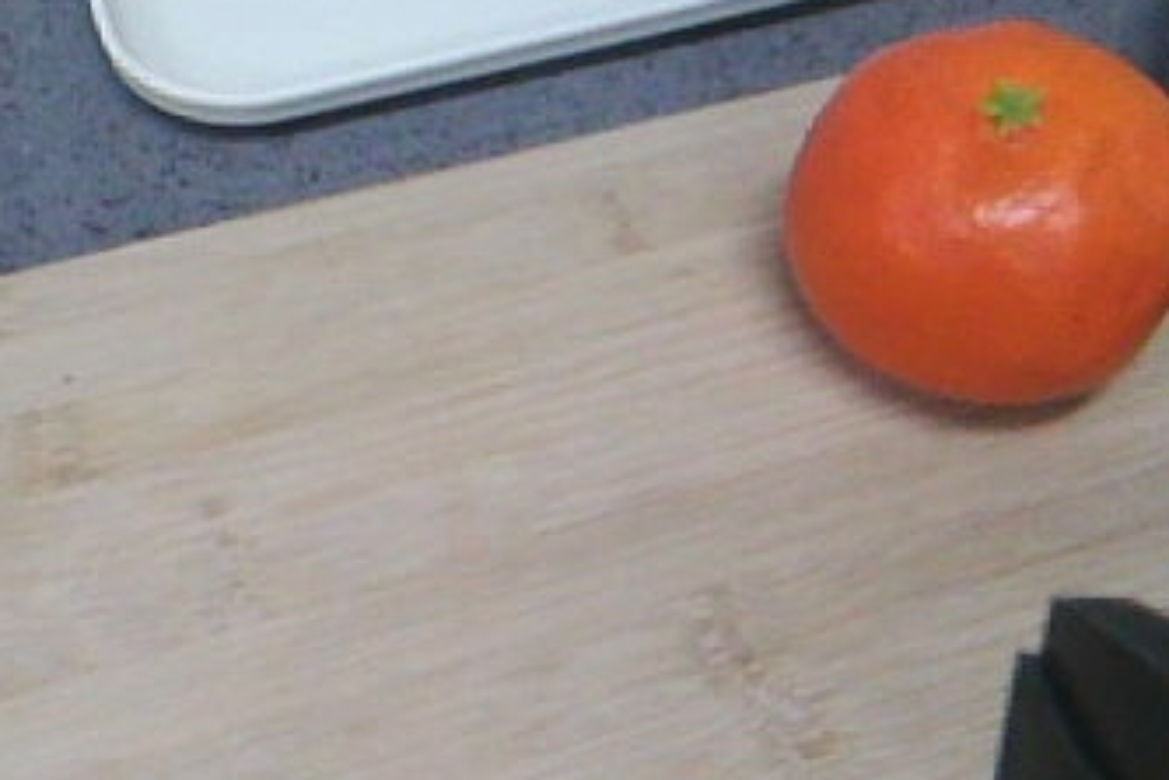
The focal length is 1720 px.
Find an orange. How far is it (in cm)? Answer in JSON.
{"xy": [995, 183], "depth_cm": 29.5}
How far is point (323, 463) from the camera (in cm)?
31.4
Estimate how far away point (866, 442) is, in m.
0.320
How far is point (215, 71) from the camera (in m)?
0.401
